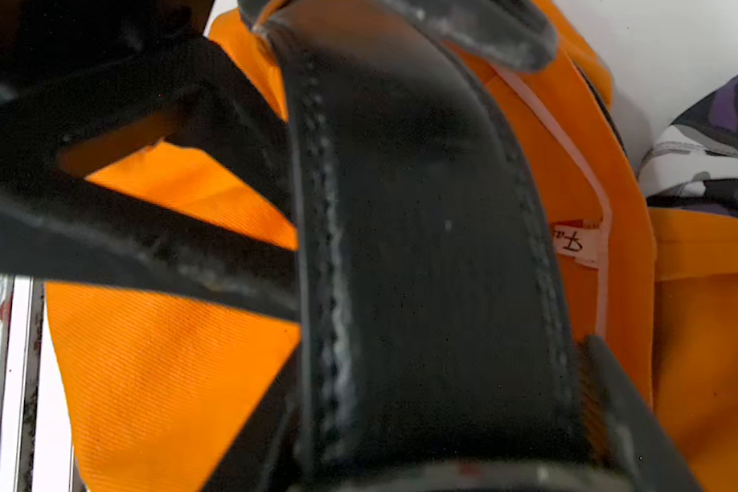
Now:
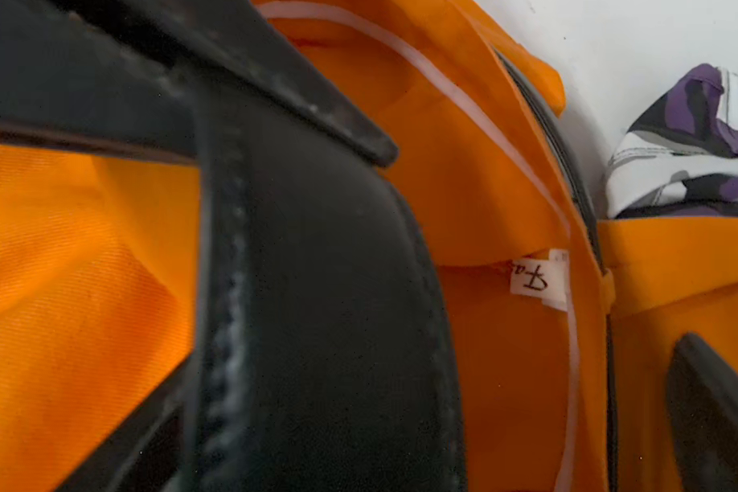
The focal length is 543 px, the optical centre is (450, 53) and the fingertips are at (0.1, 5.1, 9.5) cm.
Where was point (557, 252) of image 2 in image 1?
[592, 223]
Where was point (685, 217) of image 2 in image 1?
[696, 212]
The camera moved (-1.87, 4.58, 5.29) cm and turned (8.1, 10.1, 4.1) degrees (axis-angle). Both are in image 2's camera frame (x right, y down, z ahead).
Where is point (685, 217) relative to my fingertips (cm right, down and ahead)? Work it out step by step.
Same point in image 1: (696, 212)
Lens distortion: small
With the camera's turn undone = (696, 212) rotated by (-8.1, -10.1, -4.1) degrees = (610, 271)
Parallax in x = 610 - 685 = -75 px
Pixels from centre = 610 - 450 = 160 px
Depth = (focal length * move right - pixels from centre * move ahead) / parallax = (543 * (-1.87) - 160 * 5.29) / (-75) = (-1015.41 - 846.4) / (-75) = -1861.81 / (-75) = 24.8 cm
Right of the camera: about 10.8 cm
Down from the camera: about 7.0 cm
From the fingertips = (right, down, depth) - fingertips = (10.8, 7.0, 24.8) - (0.1, 5.1, 9.5) = (10.7, 1.9, 15.3) cm
Is that point where the fingertips would close? no
